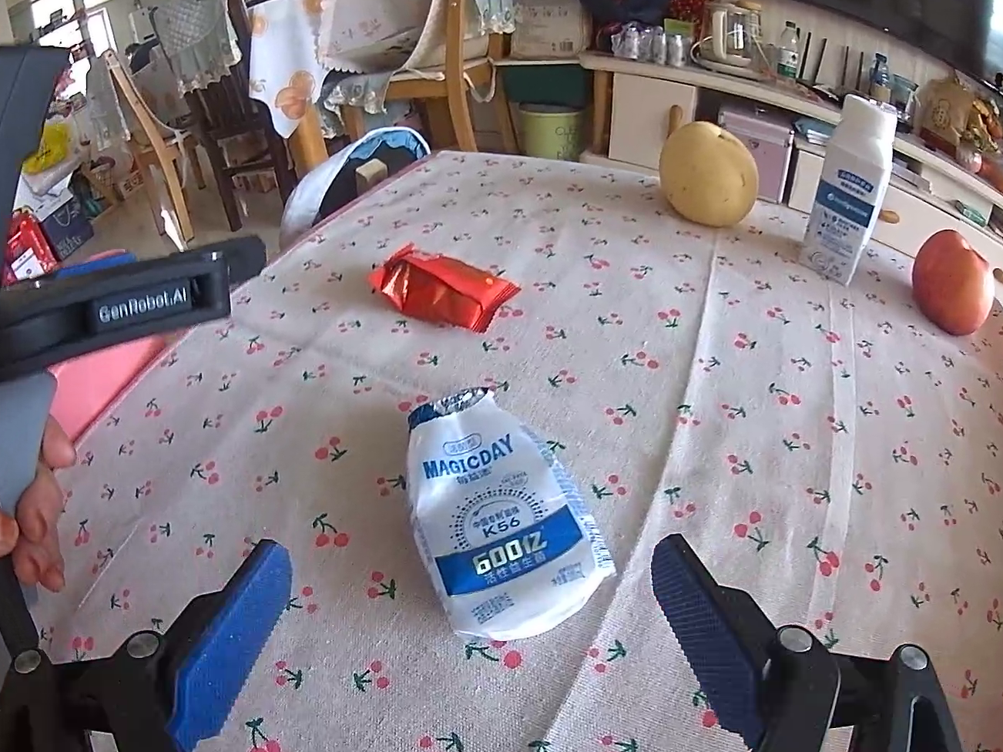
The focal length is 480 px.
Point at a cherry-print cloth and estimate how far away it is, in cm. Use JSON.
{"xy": [863, 468], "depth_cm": 16.5}
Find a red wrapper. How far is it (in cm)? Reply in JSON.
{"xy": [431, 287], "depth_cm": 25.3}
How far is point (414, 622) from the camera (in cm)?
15.1
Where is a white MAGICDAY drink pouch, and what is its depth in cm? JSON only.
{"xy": [512, 548], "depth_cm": 14.3}
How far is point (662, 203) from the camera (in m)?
0.34
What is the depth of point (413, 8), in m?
0.97
